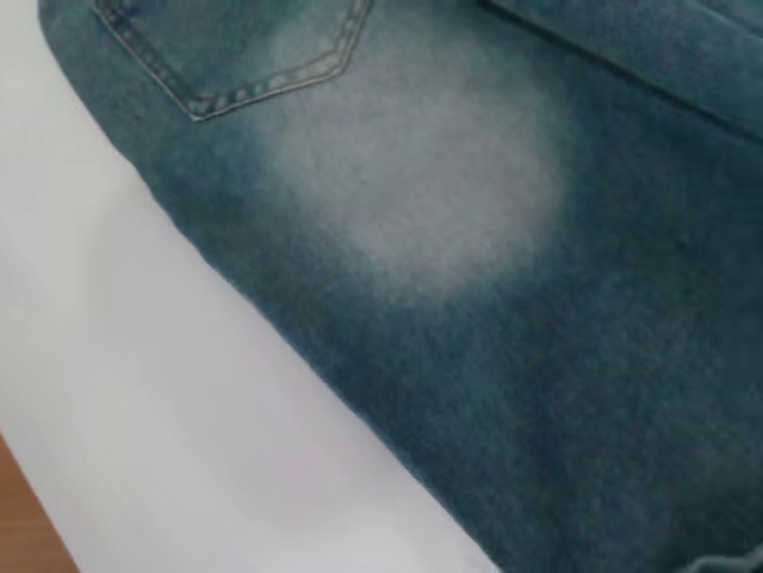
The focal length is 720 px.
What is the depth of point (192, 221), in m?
0.253
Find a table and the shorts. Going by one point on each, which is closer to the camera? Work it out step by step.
Table: at (144, 395), depth ~ 24.1 cm
Shorts: at (477, 239), depth ~ 20.8 cm
Depths: 20.8 < 24.1
Closer: shorts
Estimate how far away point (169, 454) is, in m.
0.230
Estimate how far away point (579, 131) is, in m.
0.207
